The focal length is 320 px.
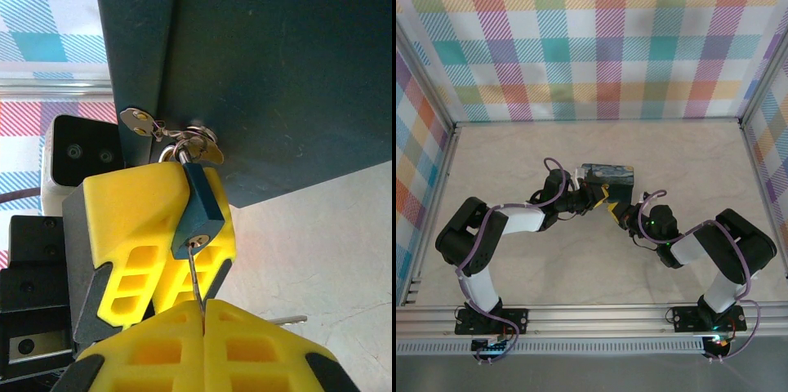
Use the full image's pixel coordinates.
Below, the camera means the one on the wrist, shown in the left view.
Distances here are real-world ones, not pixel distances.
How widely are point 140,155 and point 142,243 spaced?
62 millimetres

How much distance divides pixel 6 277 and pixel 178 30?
0.122 m

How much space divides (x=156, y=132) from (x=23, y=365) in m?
0.106

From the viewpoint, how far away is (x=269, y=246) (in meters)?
0.298

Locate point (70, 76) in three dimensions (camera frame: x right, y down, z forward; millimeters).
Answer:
(-296, -283, 756)

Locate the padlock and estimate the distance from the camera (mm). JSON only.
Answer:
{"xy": [202, 208], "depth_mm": 98}

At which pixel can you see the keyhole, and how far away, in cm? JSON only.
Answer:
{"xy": [199, 241], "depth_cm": 10.5}

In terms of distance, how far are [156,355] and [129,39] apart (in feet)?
0.236

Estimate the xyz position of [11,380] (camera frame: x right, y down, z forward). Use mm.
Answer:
(-72, 72, 125)

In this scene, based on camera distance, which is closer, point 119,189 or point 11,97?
point 119,189

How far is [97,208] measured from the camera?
0.346 ft

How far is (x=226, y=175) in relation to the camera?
0.153m

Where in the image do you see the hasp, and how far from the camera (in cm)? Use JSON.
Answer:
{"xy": [173, 135], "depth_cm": 11.6}

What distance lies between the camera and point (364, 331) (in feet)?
0.569

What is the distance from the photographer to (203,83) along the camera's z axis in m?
0.085

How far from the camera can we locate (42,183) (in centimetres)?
17.3

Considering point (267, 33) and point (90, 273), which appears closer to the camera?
point (267, 33)

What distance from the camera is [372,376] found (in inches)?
6.63

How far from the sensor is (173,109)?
0.101m
